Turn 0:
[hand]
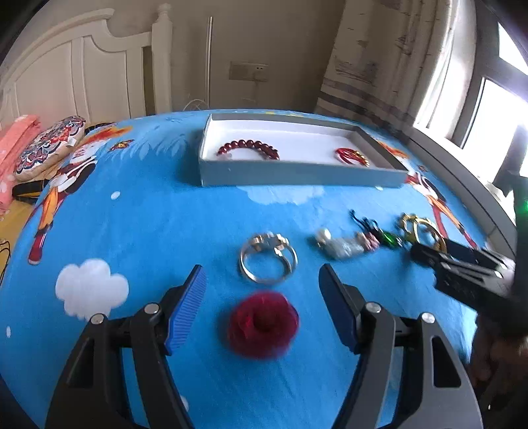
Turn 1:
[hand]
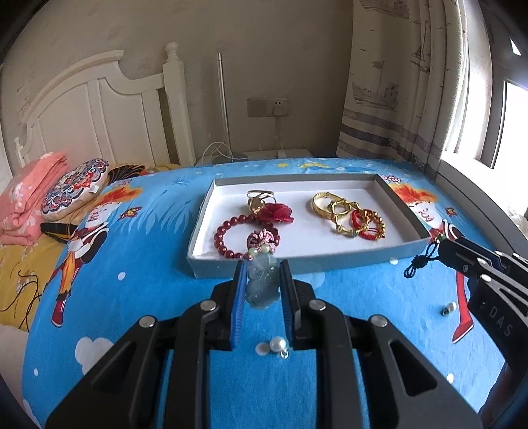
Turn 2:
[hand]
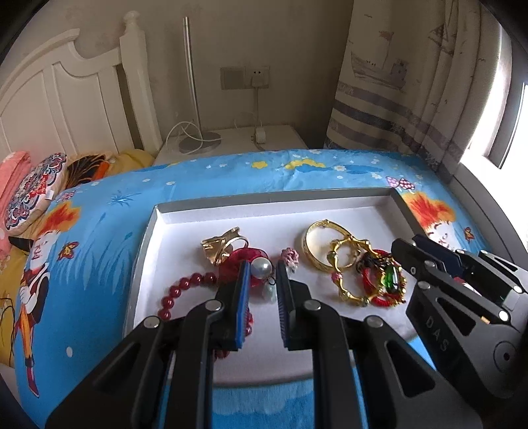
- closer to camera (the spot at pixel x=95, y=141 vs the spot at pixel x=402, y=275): The spot at pixel x=402, y=275
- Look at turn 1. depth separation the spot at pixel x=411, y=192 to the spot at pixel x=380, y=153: 9.7 in
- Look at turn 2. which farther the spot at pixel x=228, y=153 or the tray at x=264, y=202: The spot at pixel x=228, y=153
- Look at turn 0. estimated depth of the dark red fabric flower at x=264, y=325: 4.1 in
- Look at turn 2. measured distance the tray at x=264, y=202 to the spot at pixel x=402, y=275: 6.6 in
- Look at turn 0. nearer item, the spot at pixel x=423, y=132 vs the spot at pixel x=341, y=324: The spot at pixel x=341, y=324
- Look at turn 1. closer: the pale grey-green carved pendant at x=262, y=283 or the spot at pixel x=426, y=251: The pale grey-green carved pendant at x=262, y=283
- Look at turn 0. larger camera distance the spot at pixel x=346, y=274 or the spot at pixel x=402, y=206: The spot at pixel x=402, y=206
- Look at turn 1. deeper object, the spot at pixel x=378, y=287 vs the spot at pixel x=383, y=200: The spot at pixel x=383, y=200
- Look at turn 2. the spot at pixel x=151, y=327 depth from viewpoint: 2.4 in
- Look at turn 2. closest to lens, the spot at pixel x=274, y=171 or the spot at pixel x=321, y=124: The spot at pixel x=274, y=171
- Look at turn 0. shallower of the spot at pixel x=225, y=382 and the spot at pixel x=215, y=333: The spot at pixel x=225, y=382
